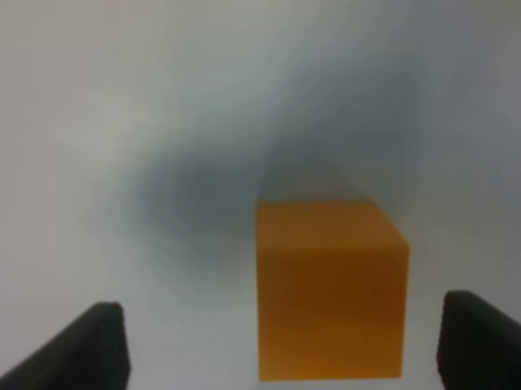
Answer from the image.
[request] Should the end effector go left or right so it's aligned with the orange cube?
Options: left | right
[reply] right
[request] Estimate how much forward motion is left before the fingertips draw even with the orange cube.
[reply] 0.4 inches
